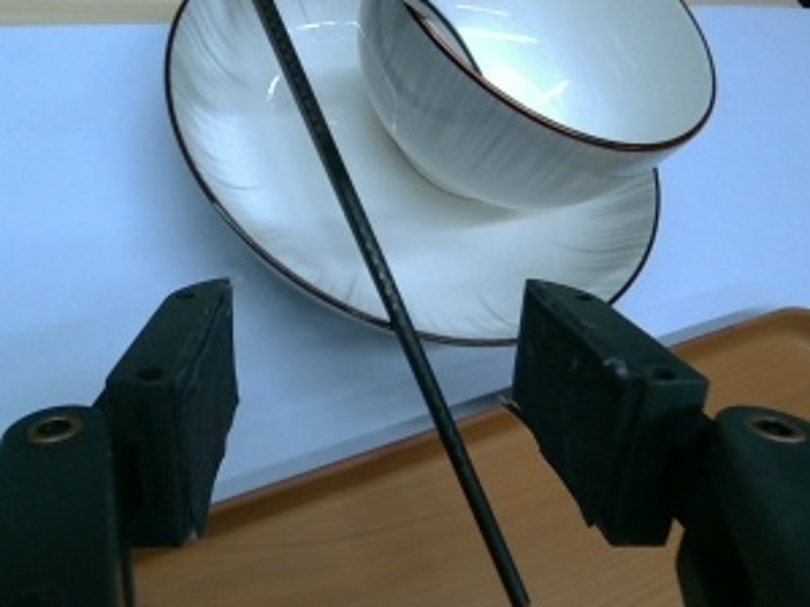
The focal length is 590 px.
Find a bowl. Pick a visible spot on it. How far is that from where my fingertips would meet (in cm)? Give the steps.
Where the fingertips would meet: at (391, 335), depth ≈ 11.2 cm
Bowl: at (575, 74), depth ≈ 21.7 cm
Ahead = object depth - fingertip depth = 21.7 - 11.2 = 10.5 cm
Right of the fingertips ≈ 7.8 cm
Down from the fingertips ≈ -9.5 cm
Straight-line distance = √(ahead² + right² + down²) = √(10.5² + 7.8² + (-9.5)²) = 16.2 cm
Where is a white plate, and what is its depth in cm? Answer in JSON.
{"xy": [467, 247], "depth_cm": 21.2}
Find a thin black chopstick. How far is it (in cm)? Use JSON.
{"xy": [407, 340], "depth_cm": 15.5}
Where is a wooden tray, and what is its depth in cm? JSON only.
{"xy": [339, 562], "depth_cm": 15.8}
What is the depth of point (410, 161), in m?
0.212
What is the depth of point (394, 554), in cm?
16.3
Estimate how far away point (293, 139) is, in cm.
20.8
